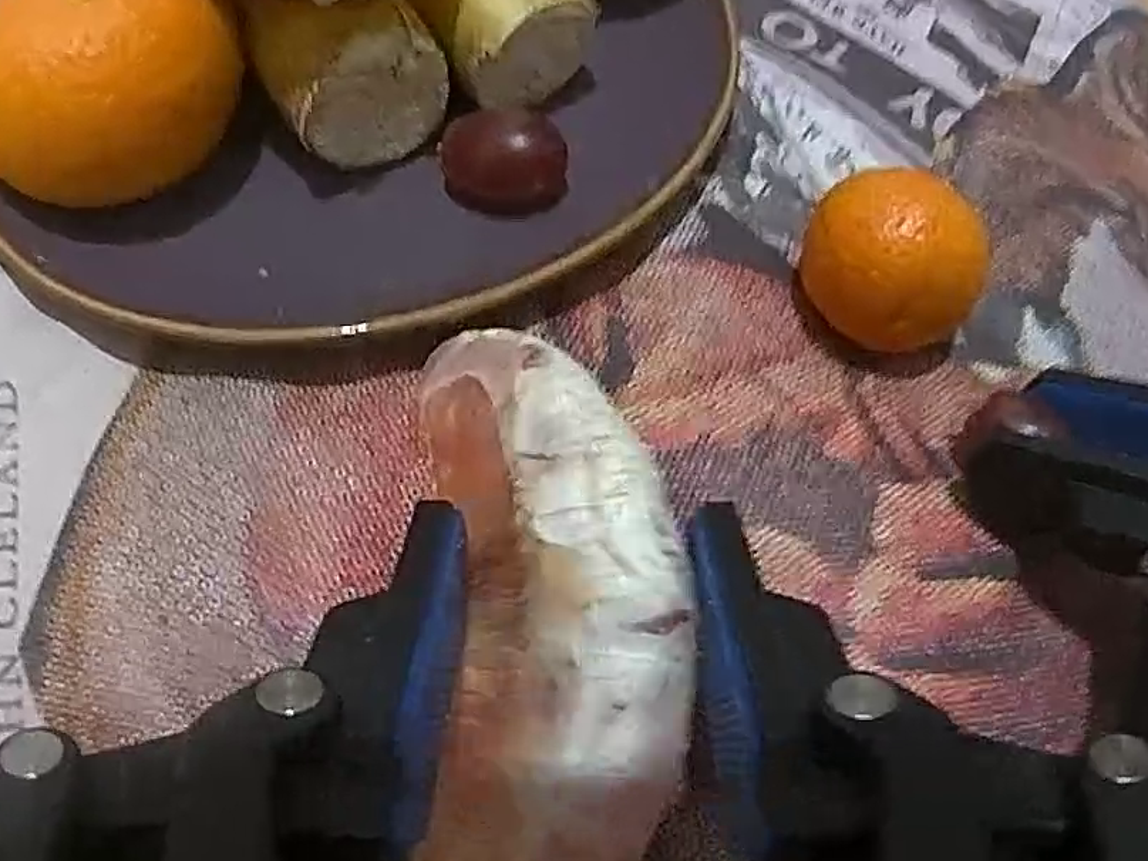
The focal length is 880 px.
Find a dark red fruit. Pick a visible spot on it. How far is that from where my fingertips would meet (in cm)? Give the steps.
Where the fingertips would meet: at (583, 537), depth ≈ 13.1 cm
Dark red fruit: at (498, 158), depth ≈ 17.1 cm
Forward = object depth − fingertip depth = 17.1 − 13.1 = 4.0 cm
Right of the fingertips ≈ -1.7 cm
Down from the fingertips ≈ -6.4 cm
Straight-line distance = √(forward² + right² + down²) = √(4.0² + (-1.7)² + (-6.4)²) = 7.7 cm
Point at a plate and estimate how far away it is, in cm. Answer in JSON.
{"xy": [278, 248], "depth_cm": 16.9}
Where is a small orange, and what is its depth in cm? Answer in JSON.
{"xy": [894, 261], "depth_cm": 15.3}
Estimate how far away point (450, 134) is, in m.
0.174
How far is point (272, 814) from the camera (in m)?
0.062
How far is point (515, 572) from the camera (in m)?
0.111
